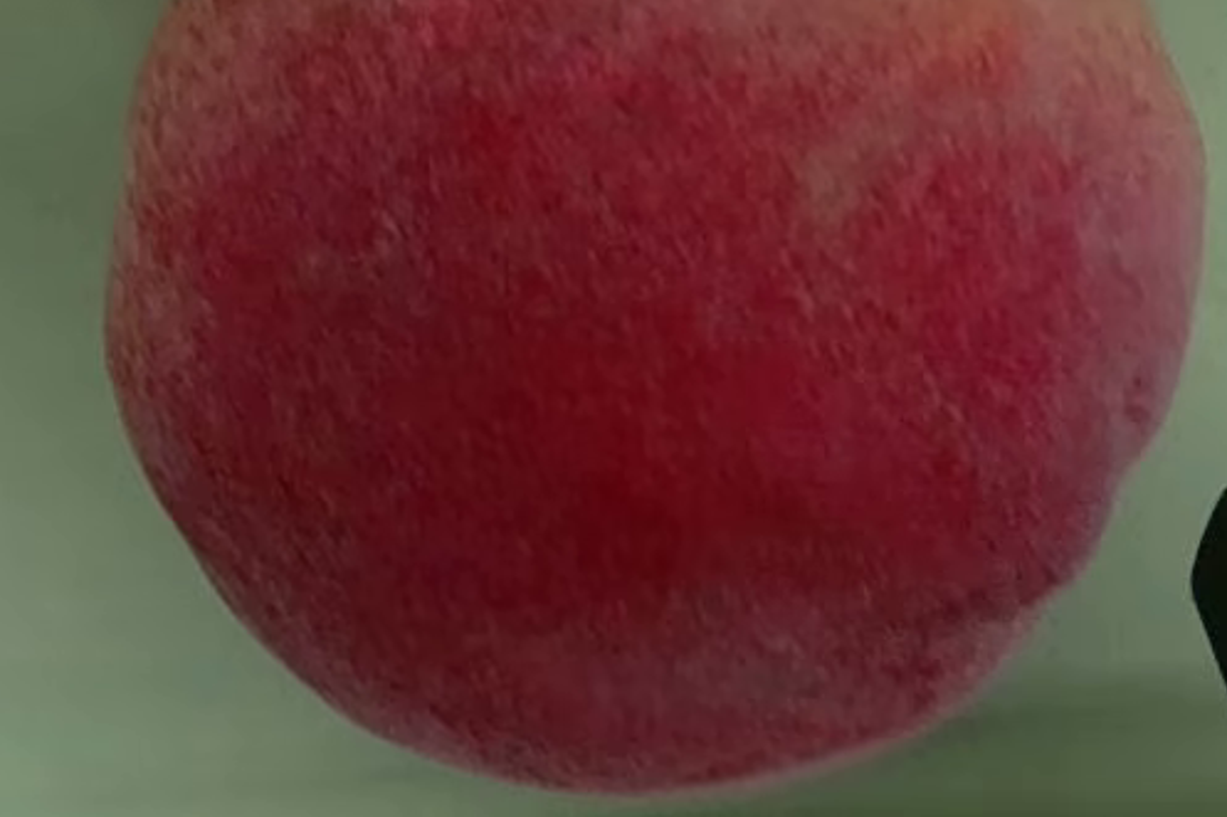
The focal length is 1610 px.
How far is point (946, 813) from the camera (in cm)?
18.0
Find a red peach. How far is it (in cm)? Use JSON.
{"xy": [650, 243], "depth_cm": 7.9}
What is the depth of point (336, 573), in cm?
9.3
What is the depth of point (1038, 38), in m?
0.083
